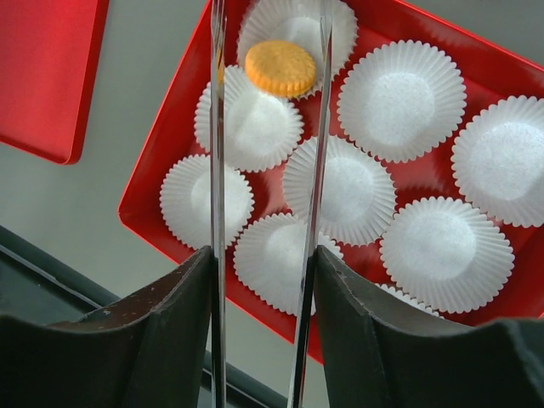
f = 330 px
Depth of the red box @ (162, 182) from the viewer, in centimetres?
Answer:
25.8 cm
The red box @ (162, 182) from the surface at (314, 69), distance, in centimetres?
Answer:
13.9 cm
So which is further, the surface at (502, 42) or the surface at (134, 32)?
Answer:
the surface at (134, 32)
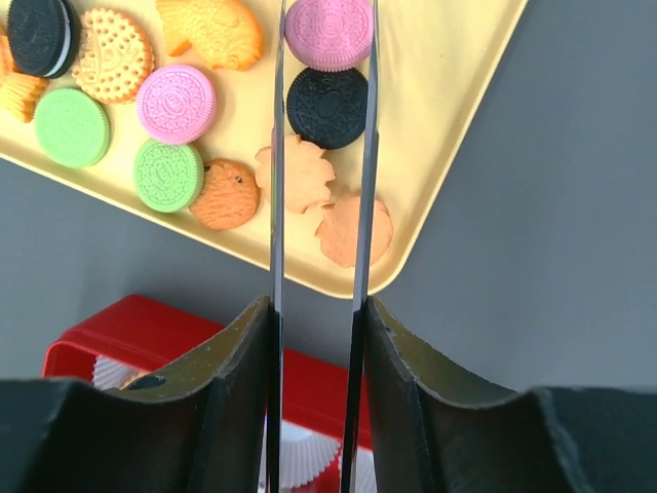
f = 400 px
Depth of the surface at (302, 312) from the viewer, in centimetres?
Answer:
25.3 cm
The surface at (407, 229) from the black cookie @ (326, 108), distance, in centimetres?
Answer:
7.9 cm
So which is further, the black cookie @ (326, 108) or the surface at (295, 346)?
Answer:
the surface at (295, 346)
